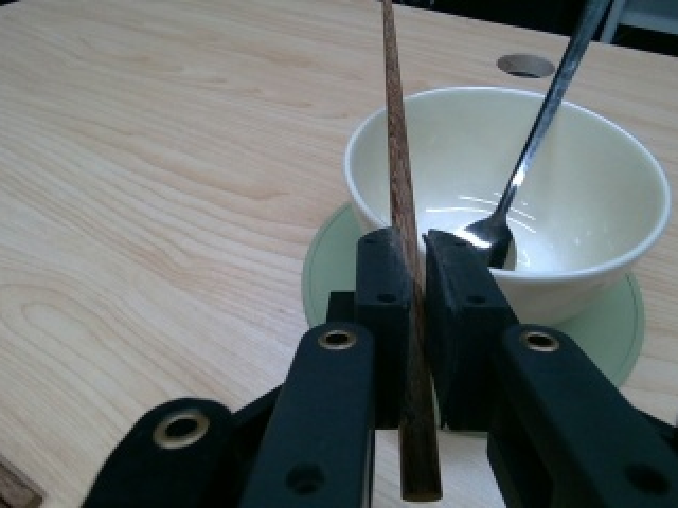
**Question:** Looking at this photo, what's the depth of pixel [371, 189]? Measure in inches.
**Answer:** Approximately 7.8 inches

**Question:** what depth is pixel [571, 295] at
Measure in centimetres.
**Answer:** Approximately 14.0 centimetres

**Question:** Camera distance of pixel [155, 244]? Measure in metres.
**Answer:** Approximately 0.253 metres

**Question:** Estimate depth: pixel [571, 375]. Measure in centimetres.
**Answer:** Approximately 6.1 centimetres

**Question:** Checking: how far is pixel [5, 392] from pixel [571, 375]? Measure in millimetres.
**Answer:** Approximately 218 millimetres

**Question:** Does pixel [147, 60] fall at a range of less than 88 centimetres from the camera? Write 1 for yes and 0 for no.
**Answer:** 1

